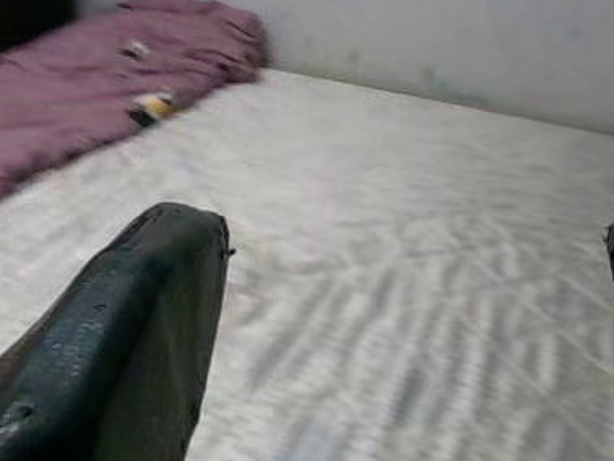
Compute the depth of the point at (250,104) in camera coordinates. roughly 53.4 in
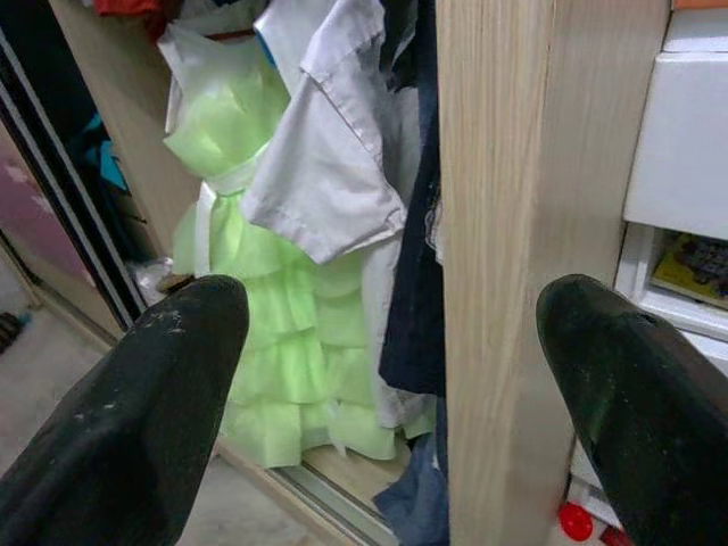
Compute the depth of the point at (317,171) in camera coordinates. roughly 17.0 in
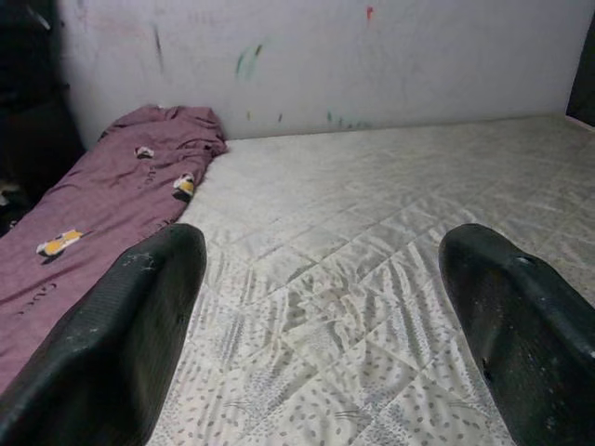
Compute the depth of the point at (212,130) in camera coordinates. roughly 50.4 in
